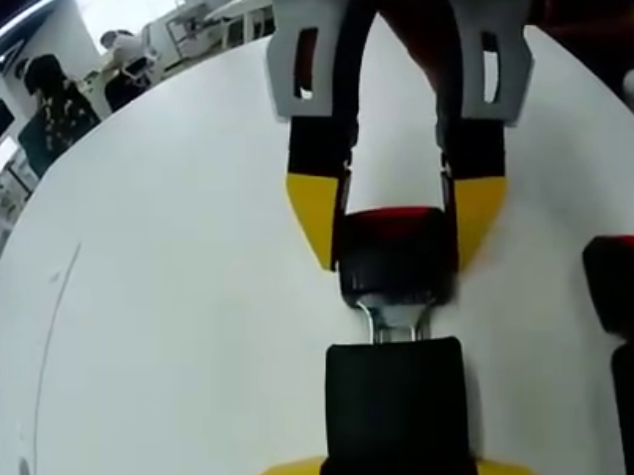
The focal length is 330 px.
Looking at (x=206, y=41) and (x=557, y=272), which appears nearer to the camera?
(x=557, y=272)

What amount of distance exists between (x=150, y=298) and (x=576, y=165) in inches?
11.71

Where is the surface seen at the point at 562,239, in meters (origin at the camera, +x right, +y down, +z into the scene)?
(0.127, -0.004, 0.142)

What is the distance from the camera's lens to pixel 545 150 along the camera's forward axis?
183 millimetres

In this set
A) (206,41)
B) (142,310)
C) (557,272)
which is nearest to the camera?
(557,272)

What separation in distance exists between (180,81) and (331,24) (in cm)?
52.3

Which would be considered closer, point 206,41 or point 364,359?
point 364,359

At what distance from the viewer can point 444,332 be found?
0.134m

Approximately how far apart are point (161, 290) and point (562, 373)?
0.769ft

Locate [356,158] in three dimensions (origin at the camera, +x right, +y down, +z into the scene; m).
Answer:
(0.025, -0.054, 0.221)

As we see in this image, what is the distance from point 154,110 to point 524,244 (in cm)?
51.1

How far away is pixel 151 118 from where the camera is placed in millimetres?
429

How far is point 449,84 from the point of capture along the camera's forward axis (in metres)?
0.110

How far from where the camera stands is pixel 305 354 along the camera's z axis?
0.490ft

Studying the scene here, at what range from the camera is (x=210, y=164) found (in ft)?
0.904

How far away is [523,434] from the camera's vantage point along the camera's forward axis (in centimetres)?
9.7

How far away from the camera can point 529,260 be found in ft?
0.464

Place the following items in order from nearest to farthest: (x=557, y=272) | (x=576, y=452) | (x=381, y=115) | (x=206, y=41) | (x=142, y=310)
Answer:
(x=576, y=452), (x=557, y=272), (x=142, y=310), (x=381, y=115), (x=206, y=41)

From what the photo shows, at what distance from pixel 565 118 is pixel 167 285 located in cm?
31.5

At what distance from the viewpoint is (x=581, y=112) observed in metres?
0.201

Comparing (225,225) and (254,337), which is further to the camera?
(225,225)

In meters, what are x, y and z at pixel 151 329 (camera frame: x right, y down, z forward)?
(-0.109, 0.052, 0.191)

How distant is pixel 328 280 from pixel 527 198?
0.122 metres
